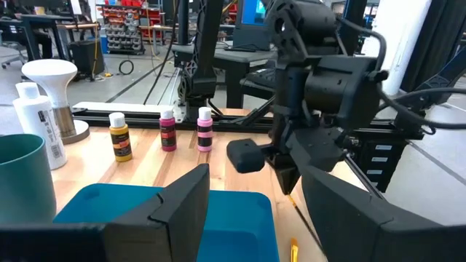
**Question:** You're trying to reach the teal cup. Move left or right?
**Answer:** left

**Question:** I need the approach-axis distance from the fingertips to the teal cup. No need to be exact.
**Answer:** 0.15 m

